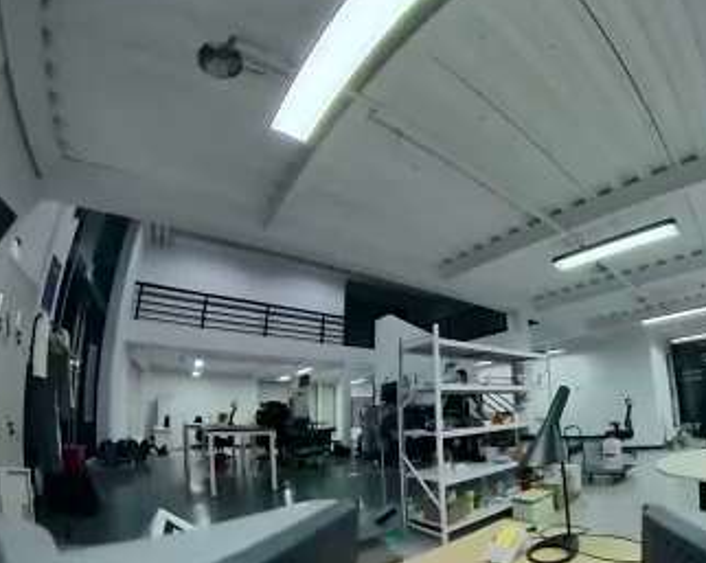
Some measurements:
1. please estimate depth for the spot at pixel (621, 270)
2.94 meters
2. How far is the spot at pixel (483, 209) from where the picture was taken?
2.51 meters
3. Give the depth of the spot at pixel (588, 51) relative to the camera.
1.16 meters
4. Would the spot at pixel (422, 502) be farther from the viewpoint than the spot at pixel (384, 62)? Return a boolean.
true
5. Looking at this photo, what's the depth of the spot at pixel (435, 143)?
1.97 meters
